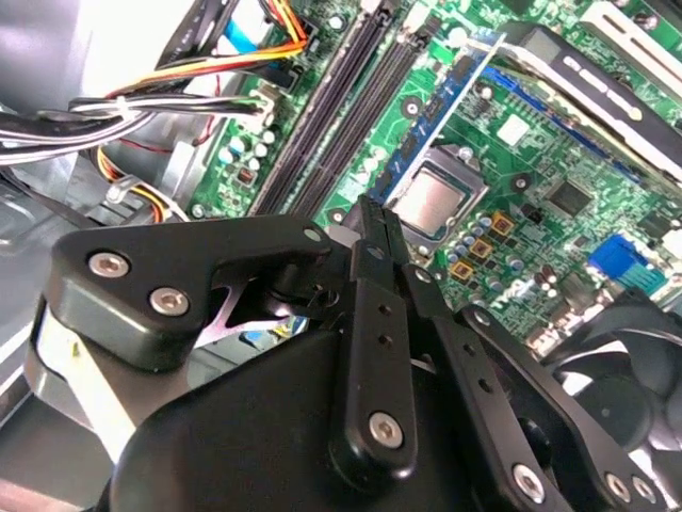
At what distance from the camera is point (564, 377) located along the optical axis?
22.7 cm

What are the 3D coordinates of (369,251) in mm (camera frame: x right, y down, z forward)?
(9, 0, 127)

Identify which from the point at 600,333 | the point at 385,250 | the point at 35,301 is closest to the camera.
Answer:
the point at 385,250

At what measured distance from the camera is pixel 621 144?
0.15m

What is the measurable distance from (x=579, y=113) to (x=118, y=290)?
0.510 ft

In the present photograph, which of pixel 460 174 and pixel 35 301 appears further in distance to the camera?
pixel 460 174

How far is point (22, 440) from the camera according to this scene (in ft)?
0.70

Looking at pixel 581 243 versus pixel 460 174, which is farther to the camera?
pixel 581 243

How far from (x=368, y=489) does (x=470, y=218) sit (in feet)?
0.69

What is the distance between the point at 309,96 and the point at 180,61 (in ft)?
0.23

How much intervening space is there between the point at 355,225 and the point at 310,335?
74mm

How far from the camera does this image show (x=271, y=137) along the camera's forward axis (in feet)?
0.73

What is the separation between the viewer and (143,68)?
23.6 centimetres

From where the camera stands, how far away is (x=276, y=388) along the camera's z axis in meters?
0.07

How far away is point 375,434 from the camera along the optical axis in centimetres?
6.4

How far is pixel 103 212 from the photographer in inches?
9.12

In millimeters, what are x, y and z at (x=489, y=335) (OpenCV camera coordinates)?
(41, 23, 116)
